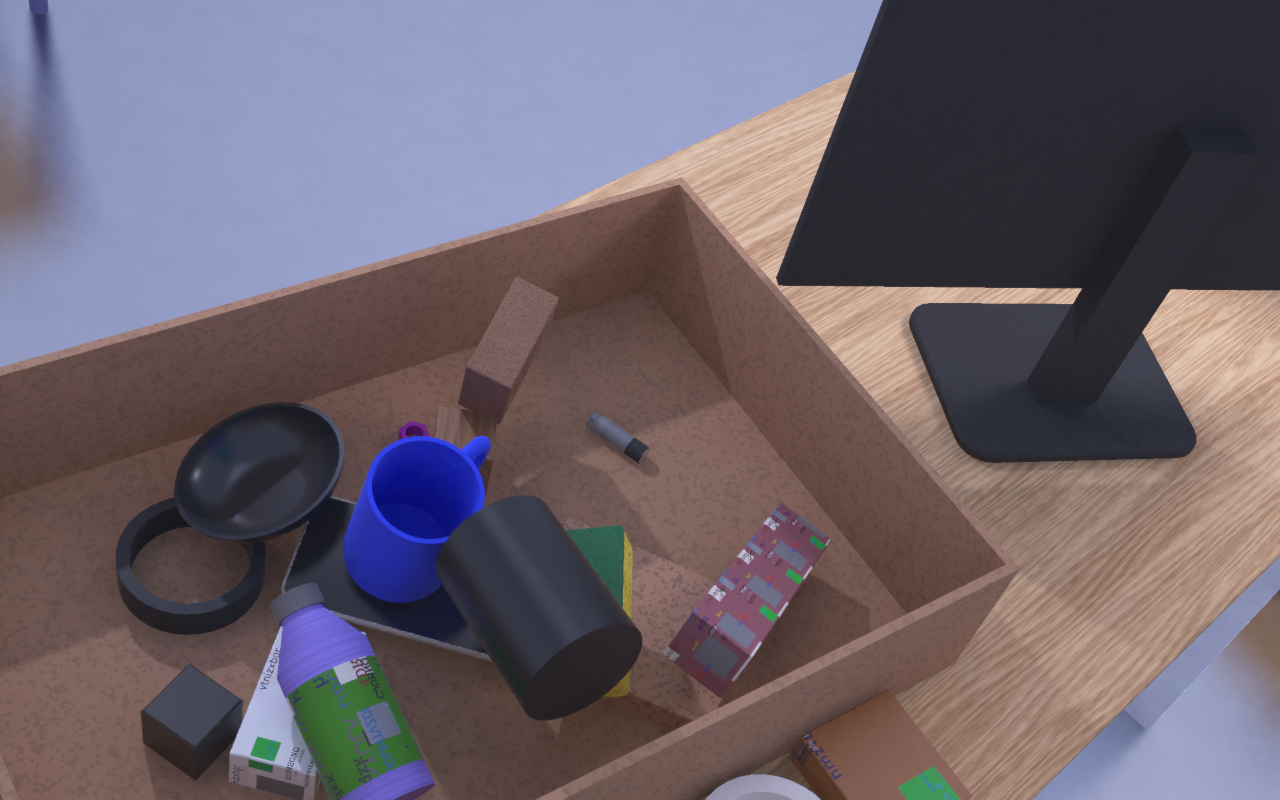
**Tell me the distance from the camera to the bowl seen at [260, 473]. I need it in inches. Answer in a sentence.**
It's 39.7 in away.

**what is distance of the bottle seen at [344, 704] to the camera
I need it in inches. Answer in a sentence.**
The bottle seen at [344, 704] sits about 33.6 in away.

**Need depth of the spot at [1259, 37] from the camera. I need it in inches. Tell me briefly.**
Around 39.9 in.

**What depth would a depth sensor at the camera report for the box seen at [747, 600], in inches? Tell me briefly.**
Close to 37.4 in.

